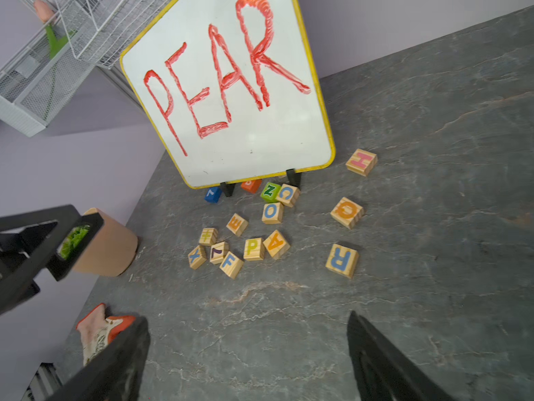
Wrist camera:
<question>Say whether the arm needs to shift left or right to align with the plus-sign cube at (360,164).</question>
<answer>right</answer>
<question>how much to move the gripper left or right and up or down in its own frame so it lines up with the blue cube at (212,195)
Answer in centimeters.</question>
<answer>7.5cm to the left / 11.9cm down</answer>
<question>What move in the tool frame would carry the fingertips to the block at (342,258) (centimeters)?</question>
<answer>11.3cm to the right / 9.6cm down / 15.8cm forward</answer>
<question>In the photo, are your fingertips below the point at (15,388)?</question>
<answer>no</answer>
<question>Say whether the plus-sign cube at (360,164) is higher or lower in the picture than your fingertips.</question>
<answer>higher</answer>
